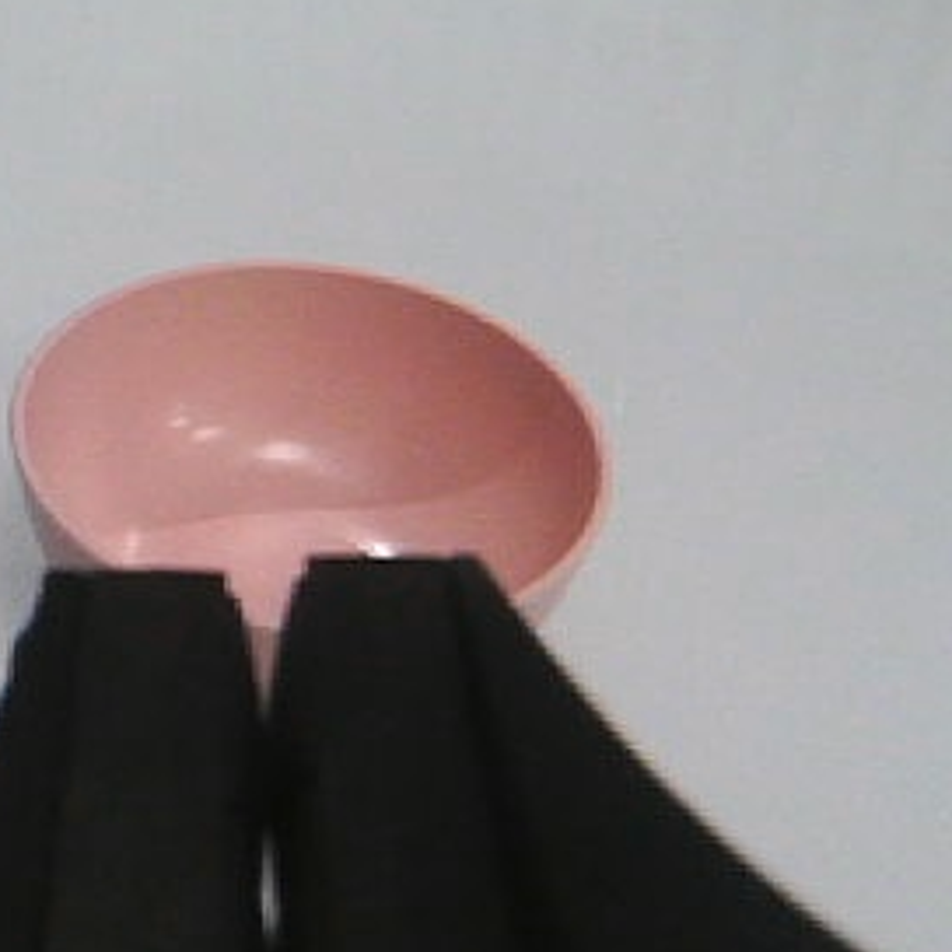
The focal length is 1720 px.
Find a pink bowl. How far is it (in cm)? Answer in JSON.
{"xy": [246, 418], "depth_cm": 44.4}
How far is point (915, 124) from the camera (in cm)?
67.8
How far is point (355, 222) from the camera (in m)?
0.578
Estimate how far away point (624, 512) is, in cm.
45.9
